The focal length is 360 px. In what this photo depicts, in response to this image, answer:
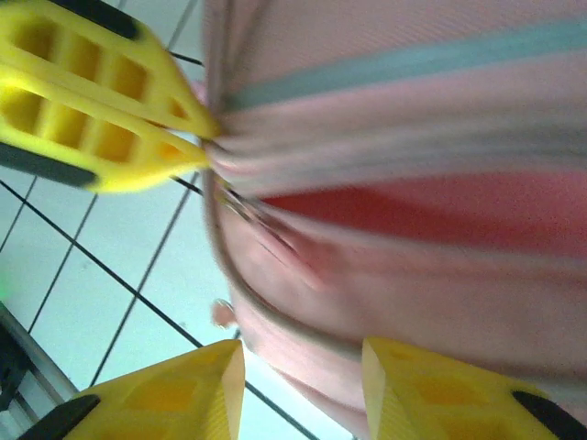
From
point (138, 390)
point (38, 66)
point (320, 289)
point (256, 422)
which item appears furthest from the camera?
point (256, 422)

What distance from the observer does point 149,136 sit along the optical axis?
109mm

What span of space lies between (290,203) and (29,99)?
0.265 feet

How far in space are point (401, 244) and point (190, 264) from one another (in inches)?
8.07

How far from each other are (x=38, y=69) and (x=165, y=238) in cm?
21.5

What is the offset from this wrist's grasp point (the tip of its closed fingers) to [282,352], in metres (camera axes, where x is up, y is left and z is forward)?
(-0.016, 0.006, 0.049)

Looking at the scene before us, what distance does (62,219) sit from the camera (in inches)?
13.98

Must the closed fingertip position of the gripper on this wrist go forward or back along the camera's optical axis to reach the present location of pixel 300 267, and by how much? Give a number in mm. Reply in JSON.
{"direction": "forward", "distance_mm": 33}

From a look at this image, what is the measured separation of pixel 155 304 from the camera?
28.9 cm

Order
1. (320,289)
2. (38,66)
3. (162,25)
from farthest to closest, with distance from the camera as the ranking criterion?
1. (162,25)
2. (320,289)
3. (38,66)

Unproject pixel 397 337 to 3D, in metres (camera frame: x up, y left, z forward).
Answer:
(-0.036, -0.033, 0.114)

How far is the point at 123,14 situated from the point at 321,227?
8.6cm

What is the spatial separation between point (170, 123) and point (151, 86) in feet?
0.04

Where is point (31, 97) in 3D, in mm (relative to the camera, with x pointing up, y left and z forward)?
(34, 71, 97)

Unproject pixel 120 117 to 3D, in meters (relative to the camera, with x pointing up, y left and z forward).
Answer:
(0.031, 0.050, 0.104)

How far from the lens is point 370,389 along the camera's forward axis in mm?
83

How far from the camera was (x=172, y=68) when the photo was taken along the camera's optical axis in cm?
10.9

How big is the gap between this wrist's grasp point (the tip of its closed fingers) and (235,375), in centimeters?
1.8

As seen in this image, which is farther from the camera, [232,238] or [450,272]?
[232,238]

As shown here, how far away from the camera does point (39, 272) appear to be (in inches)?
13.96

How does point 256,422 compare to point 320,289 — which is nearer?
point 320,289

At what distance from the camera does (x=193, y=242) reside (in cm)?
28.5

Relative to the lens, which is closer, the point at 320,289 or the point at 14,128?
the point at 14,128

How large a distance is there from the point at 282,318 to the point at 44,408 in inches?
12.23

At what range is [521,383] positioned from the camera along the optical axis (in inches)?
2.59

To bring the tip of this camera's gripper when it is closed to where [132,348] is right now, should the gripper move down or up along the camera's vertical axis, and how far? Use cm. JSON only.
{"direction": "down", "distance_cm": 6.6}

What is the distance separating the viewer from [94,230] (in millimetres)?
334
